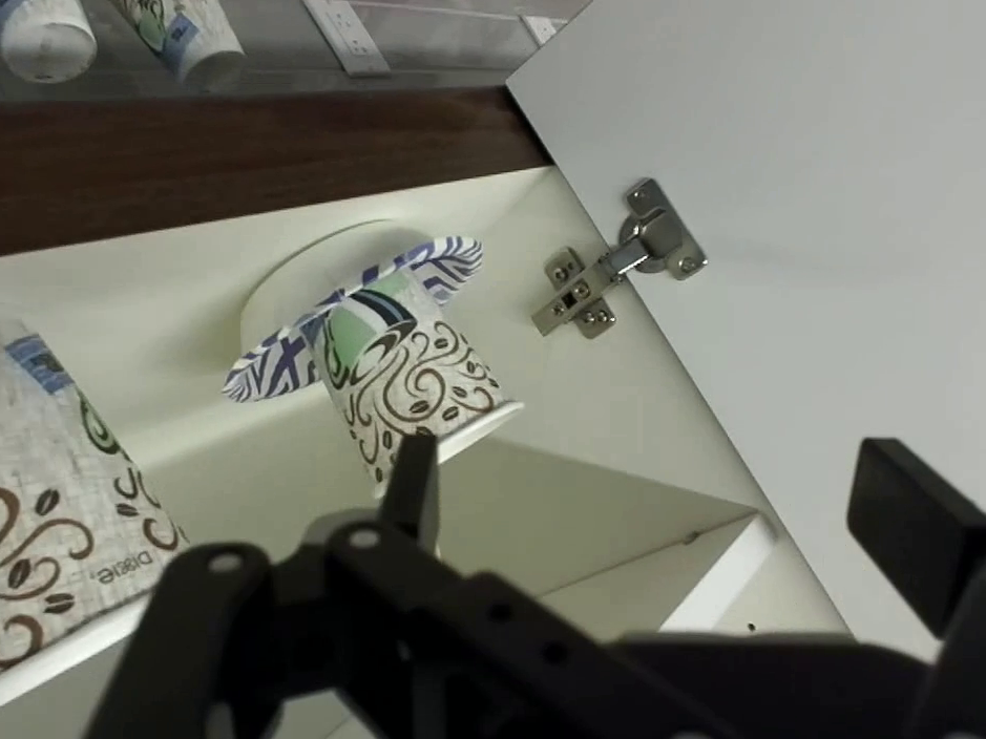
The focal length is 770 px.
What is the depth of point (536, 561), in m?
0.54
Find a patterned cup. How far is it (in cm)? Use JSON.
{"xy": [411, 381], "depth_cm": 35.2}
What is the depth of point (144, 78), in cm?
65.3
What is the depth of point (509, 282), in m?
0.50
